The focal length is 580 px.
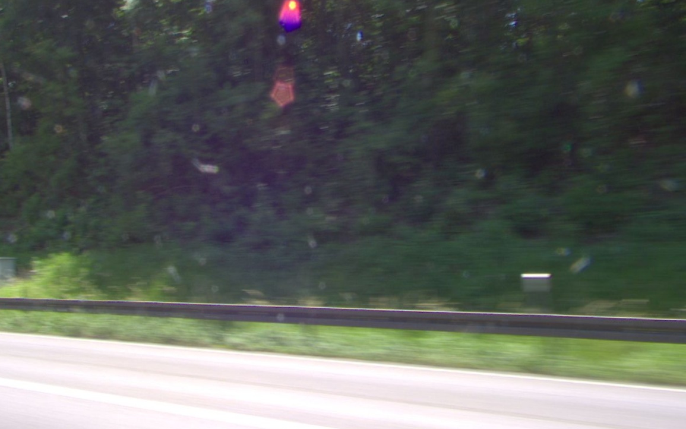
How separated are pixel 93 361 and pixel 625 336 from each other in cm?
772

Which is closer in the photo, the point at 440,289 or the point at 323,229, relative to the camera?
the point at 440,289

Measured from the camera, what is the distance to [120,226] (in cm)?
1827

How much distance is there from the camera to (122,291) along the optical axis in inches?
603

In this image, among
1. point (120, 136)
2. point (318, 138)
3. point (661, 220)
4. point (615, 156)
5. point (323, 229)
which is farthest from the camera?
point (120, 136)

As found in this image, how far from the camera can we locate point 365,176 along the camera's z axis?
18.9m

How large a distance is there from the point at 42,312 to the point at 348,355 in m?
8.02

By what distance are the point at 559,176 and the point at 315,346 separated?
9.61m

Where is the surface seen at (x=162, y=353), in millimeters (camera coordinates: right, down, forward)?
(-3105, 2298, 9617)

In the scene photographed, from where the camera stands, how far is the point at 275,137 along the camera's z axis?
1919 cm

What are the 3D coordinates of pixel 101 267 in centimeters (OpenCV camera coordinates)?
(-744, 154, 1717)

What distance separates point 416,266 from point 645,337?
5.91 m

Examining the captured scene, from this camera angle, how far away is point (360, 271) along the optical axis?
1404cm

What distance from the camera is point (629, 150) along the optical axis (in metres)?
16.7

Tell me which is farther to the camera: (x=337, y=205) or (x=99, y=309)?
(x=337, y=205)

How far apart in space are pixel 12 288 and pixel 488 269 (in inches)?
538

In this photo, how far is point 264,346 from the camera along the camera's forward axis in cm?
1019

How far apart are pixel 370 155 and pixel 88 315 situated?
8807 mm

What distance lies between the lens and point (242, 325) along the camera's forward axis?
11.2m

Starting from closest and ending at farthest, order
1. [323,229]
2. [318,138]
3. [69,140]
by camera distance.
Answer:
[323,229] → [318,138] → [69,140]

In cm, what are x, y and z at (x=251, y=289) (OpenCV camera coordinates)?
(-225, 175, 1408)

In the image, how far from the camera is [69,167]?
24911 mm

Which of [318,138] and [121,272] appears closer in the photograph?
[121,272]
